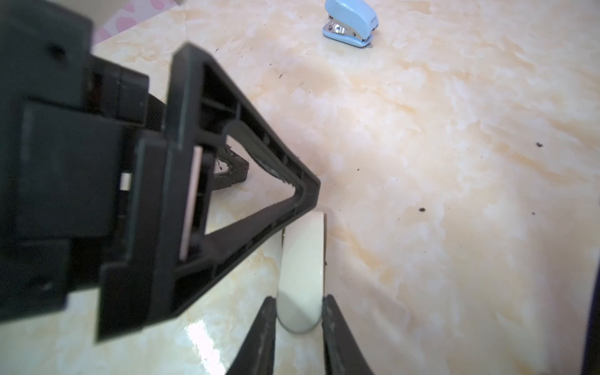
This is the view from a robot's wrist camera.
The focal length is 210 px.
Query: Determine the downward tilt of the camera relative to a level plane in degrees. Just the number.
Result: 63
